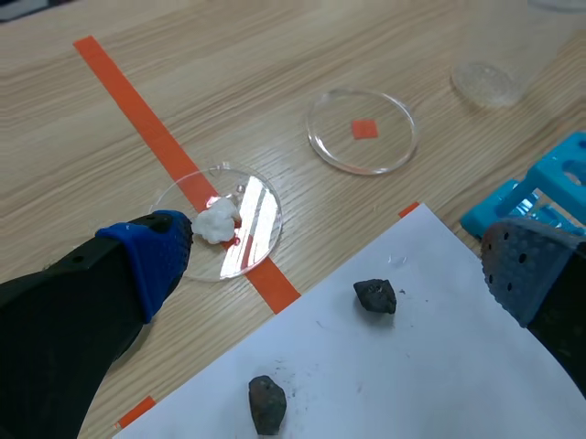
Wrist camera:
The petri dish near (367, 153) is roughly 9 centimetres across.
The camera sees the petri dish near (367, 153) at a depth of 29 centimetres.
